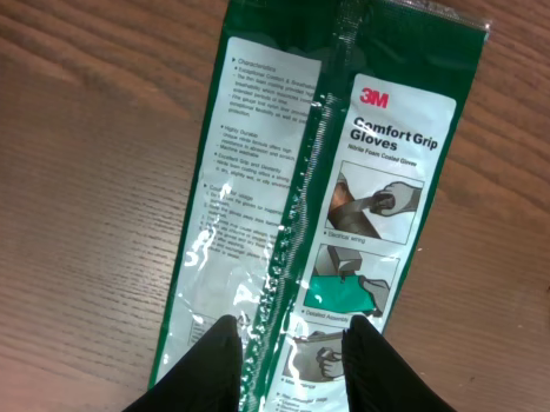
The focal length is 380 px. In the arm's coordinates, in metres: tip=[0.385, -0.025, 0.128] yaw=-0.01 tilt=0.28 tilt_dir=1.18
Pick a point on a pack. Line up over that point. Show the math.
Pack: pixel (344, 71)
Where the gripper would land: (267, 218)
Error right in the picture ≈ 0.042 m
Error up in the picture ≈ 0.079 m
Picture right, in the arm's axes = (cos(yaw), sin(yaw)) = (cos(-0.01), sin(-0.01)) = (1.000, -0.010)
Picture up, in the arm's axes = (-sin(yaw), cos(yaw)) = (0.010, 1.000)
Move = error right · picture right + error up · picture up = 0.042 · (1.000, -0.010) + 0.079 · (0.010, 1.000) = (0.043, 0.079) m
New position = tip + move = (0.385, -0.025) + (0.043, 0.079) = (0.428, 0.054) m
Length of the move = √(0.043² + 0.079²) = 0.090 m
Lined up to begin with (within 0.02 m)? 0.090 ≥ 0.02, so no
